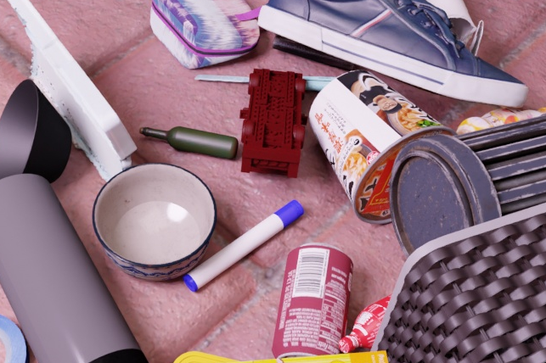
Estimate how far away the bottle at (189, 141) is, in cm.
82.7
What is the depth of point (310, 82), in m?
0.876
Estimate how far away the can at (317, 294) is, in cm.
71.3
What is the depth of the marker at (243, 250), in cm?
77.0
